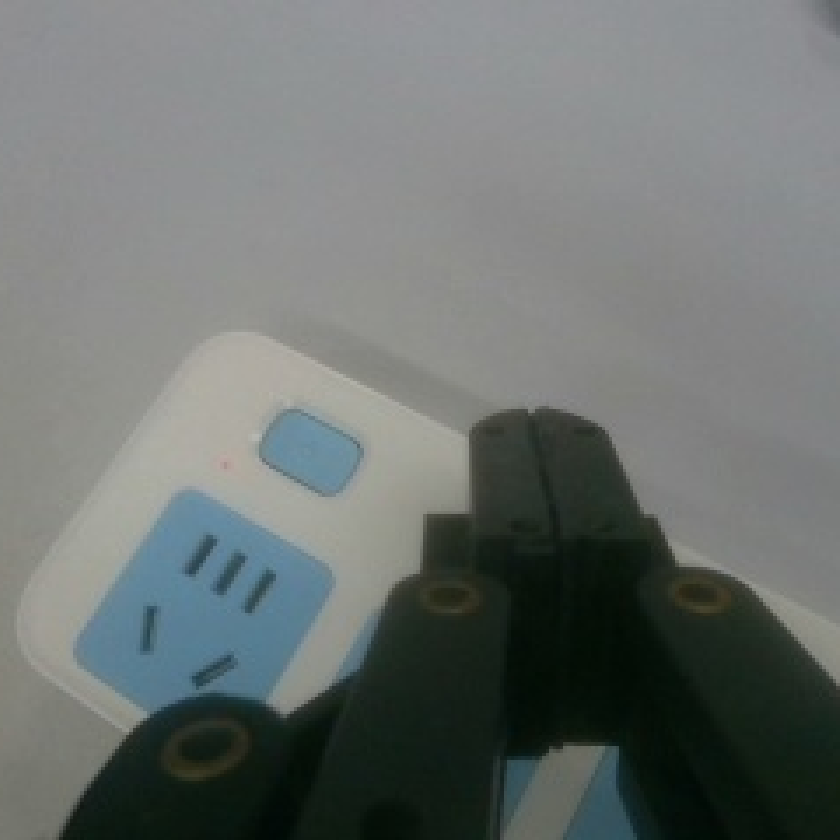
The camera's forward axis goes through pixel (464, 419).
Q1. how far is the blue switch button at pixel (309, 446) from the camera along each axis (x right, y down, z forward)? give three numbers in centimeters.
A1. -2.8, 0.5, 13.6

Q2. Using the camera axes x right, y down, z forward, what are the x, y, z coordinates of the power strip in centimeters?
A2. -3.9, 2.3, 13.0

